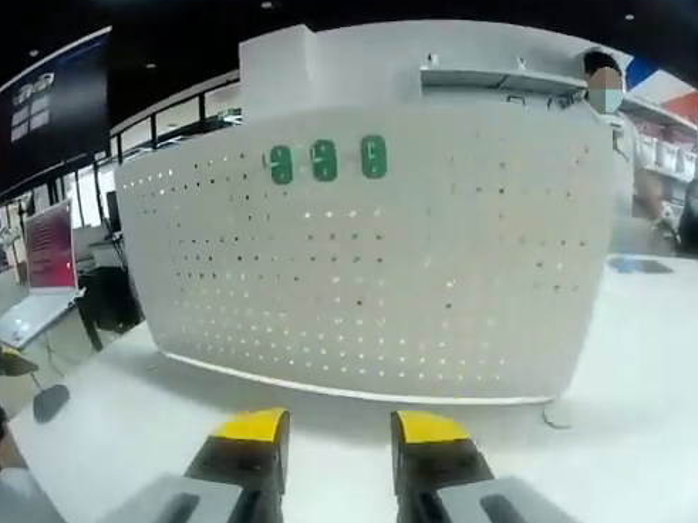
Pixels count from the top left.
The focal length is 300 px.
Find the distance between the board seen at <431, 263> and the camera.
=> 311 millimetres, roughly.
Distance, the spot at pixel <378, 269> to the board seen at <431, 263>?
=> Looks like 57 millimetres.
How far does the spot at pixel <289, 87> lie from the point of view of this shot?
=> Maybe 2464 millimetres.
Calculate the distance from the spot at pixel <141, 304> to the spot at pixel <508, 445>.
=> Around 634 millimetres, point to point.
